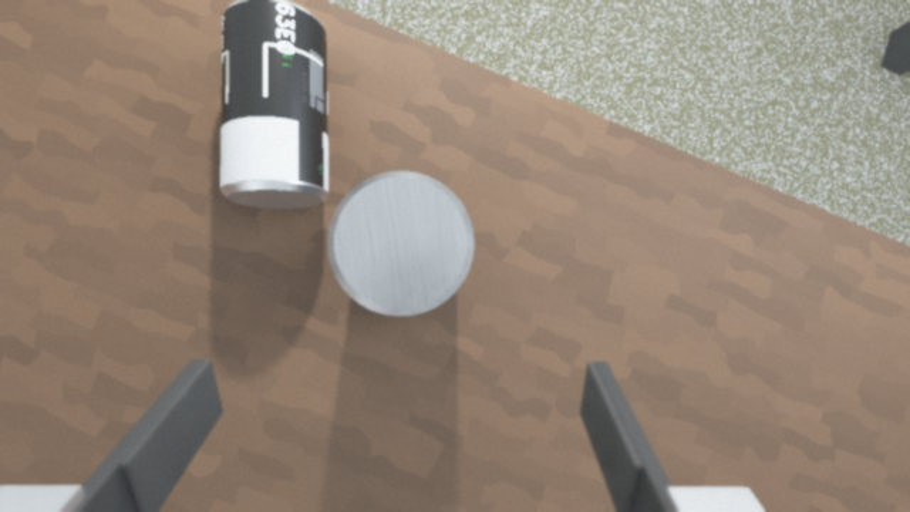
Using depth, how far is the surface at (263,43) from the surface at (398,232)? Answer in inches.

6

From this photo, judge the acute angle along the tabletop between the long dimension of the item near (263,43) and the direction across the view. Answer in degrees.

88

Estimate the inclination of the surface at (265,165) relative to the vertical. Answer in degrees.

84

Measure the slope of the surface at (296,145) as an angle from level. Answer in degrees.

37

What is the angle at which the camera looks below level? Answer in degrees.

83

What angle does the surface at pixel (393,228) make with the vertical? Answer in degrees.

90

